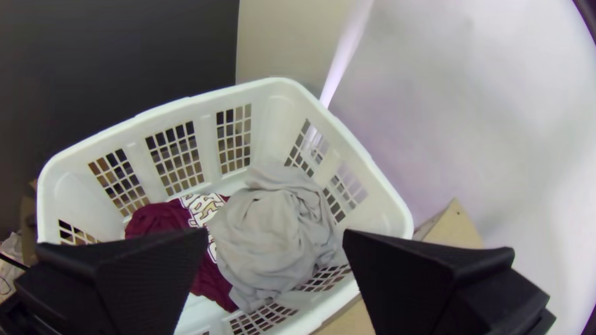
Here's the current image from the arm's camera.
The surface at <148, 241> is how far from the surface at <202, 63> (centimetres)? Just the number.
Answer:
103.1
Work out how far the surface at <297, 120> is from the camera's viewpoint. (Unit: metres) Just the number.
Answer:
0.486
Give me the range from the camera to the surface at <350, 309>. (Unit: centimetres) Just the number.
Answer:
23.9
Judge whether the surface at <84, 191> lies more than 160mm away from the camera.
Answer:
yes
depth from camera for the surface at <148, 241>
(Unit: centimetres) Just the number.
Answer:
6.0
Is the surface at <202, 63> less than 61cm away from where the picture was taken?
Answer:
no
